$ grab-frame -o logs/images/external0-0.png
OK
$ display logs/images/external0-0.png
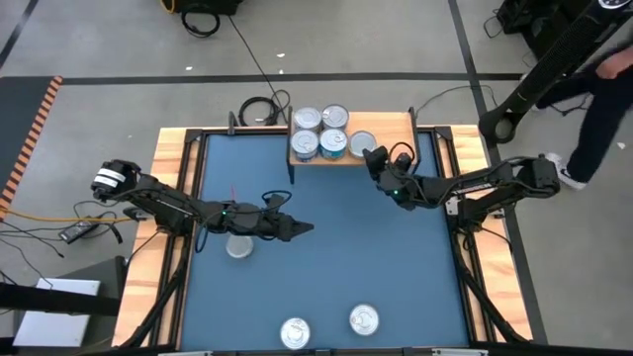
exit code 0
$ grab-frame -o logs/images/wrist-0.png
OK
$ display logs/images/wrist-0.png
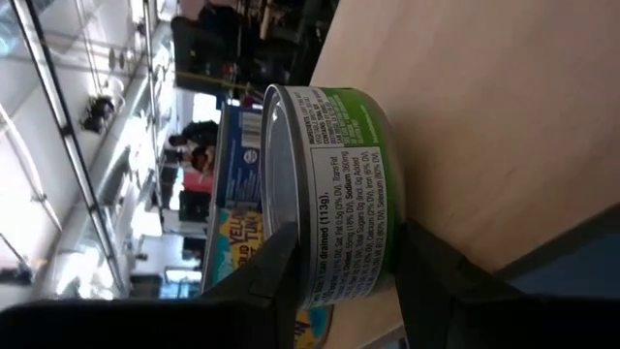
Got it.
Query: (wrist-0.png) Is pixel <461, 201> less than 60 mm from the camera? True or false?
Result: false
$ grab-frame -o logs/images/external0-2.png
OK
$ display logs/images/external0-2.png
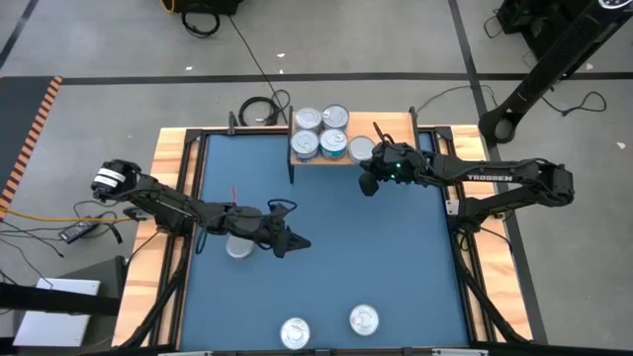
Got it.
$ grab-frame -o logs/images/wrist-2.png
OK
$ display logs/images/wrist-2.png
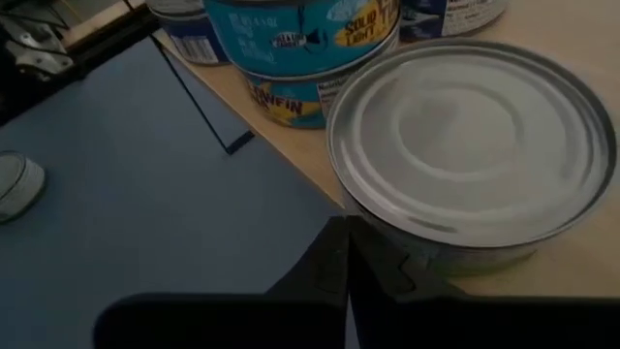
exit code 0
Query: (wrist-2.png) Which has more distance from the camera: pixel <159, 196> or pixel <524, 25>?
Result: pixel <159, 196>
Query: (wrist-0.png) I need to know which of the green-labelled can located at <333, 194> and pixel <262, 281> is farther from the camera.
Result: the green-labelled can located at <333, 194>
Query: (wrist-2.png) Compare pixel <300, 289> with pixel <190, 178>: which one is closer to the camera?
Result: pixel <300, 289>
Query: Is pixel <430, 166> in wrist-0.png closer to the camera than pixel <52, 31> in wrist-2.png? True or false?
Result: true
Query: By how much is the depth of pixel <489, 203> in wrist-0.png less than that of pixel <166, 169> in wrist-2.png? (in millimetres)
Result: 276 mm
